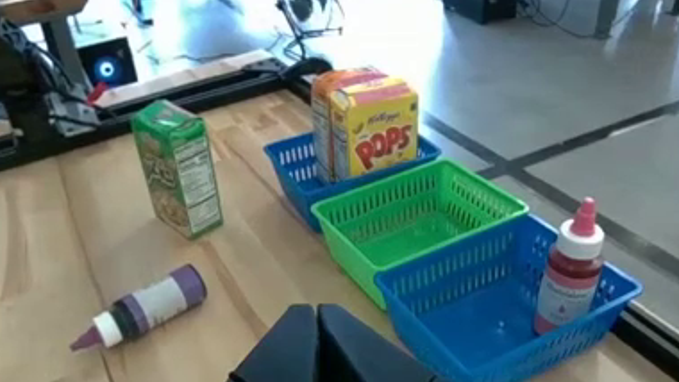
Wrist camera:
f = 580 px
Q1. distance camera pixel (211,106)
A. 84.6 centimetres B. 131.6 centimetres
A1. A. 84.6 centimetres

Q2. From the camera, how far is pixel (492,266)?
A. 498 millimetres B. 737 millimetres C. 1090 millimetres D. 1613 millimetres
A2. A. 498 millimetres

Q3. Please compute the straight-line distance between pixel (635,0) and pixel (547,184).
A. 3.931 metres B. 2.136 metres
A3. B. 2.136 metres

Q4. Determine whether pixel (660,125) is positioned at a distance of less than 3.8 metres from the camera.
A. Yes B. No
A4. A. Yes

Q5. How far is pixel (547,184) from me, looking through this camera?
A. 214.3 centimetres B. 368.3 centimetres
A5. A. 214.3 centimetres

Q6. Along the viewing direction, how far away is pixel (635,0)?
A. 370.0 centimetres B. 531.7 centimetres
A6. A. 370.0 centimetres

